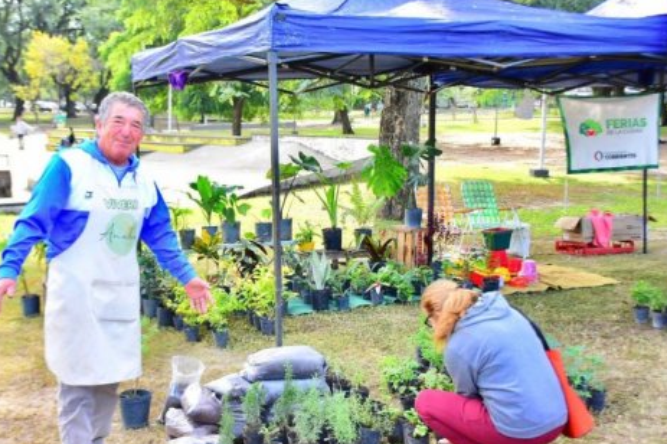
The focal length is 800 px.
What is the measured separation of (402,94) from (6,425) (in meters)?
8.74

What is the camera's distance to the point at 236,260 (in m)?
7.64

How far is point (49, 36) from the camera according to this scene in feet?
166

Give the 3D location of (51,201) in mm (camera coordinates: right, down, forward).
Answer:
(-1136, -84, 3182)

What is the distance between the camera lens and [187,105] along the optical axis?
30.3 meters

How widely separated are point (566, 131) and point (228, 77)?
12.9 ft

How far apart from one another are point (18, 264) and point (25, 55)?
50.9m

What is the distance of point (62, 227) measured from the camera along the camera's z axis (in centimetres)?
327

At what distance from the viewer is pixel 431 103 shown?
9.11 metres

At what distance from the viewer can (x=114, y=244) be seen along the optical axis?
335cm

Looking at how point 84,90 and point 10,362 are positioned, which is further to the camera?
point 84,90

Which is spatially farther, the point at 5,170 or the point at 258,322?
the point at 5,170

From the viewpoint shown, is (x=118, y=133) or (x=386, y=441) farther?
(x=386, y=441)

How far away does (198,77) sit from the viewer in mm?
8057

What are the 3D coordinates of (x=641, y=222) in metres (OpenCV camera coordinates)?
(3.97, 0.01, 10.42)

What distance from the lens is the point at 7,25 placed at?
5077 centimetres

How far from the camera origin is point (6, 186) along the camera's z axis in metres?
15.2

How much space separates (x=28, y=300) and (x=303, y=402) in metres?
4.02

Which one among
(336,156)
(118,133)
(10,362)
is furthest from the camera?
(336,156)

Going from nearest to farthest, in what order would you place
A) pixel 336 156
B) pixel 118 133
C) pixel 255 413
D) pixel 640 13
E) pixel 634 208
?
pixel 118 133 < pixel 255 413 < pixel 640 13 < pixel 634 208 < pixel 336 156

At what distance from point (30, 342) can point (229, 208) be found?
9.79 ft

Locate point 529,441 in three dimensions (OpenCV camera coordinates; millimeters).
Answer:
(896, 1006, 3656)

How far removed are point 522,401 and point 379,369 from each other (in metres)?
2.09
